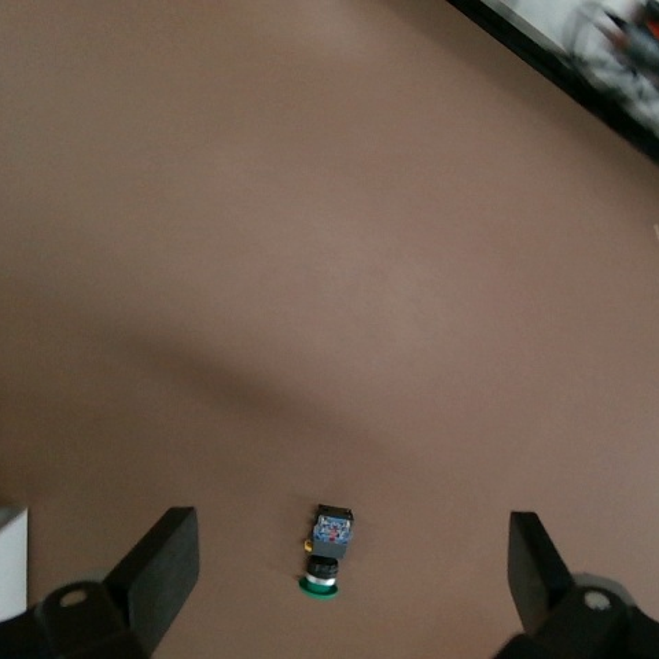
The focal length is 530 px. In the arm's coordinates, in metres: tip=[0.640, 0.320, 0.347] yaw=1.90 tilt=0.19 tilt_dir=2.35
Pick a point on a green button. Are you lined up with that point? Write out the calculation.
Green button: at (324, 551)
Where the gripper would land: (315, 383)
Gap right in the image ~ 0.005 m
Gap up in the image ~ -0.155 m
Image right, in the arm's axes = (cos(yaw), sin(yaw)) = (cos(1.90), sin(1.90)) = (-0.323, 0.946)
Image up, in the arm's axes = (-sin(yaw), cos(yaw)) = (-0.946, -0.323)
Move = gap right * image right + gap up * image up = 0.005 * (-0.323, 0.946) + (-0.155) * (-0.946, -0.323) = (0.145, 0.055) m
New position = tip + move = (0.640, 0.320) + (0.145, 0.055) = (0.785, 0.375) m
Length of the move = sqrt(0.145**2 + 0.055**2) = 0.155 m
Lined up (within 0.02 m)? 0.155 >= 0.02, so no
